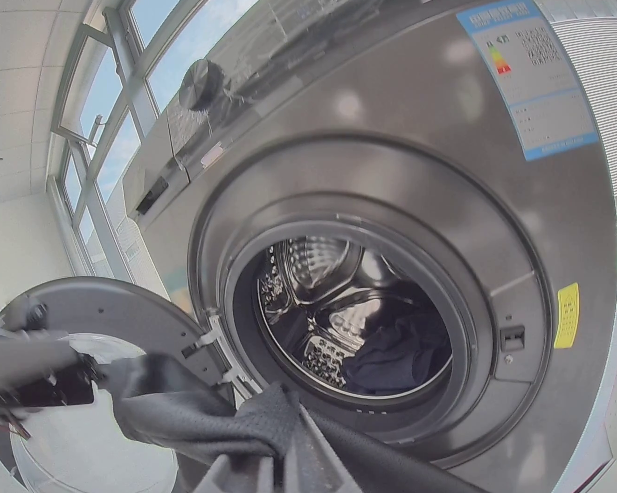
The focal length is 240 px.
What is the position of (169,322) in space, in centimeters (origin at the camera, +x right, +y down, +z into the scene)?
(-20.2, 11.0, 30.7)

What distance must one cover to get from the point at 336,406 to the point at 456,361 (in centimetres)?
23.9

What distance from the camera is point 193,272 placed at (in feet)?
1.115

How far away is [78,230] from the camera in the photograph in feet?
8.590

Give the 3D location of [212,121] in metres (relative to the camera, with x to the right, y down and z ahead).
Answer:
(-0.095, -0.133, 0.227)

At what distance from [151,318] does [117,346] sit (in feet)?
0.219

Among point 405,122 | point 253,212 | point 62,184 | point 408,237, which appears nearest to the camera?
point 405,122

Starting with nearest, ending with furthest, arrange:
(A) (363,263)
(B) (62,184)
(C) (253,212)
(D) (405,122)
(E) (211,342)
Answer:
(D) (405,122) < (C) (253,212) < (E) (211,342) < (A) (363,263) < (B) (62,184)

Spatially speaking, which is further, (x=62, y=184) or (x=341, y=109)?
(x=62, y=184)

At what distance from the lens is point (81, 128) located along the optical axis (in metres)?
1.899

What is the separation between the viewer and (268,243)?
0.829 feet

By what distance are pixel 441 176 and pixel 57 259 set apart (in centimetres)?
429.1

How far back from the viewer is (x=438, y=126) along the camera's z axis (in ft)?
0.503

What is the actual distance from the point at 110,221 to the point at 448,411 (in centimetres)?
296.5

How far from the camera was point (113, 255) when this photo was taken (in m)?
2.076

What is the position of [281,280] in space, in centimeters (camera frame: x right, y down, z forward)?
(-6.9, 9.0, 63.4)

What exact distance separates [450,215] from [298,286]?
0.493 m

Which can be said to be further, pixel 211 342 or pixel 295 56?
pixel 211 342

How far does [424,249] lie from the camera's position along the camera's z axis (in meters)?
0.190

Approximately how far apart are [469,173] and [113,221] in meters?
2.878

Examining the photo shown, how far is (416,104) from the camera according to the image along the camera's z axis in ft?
0.507

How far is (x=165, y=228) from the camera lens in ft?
1.102

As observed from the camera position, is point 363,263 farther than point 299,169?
Yes
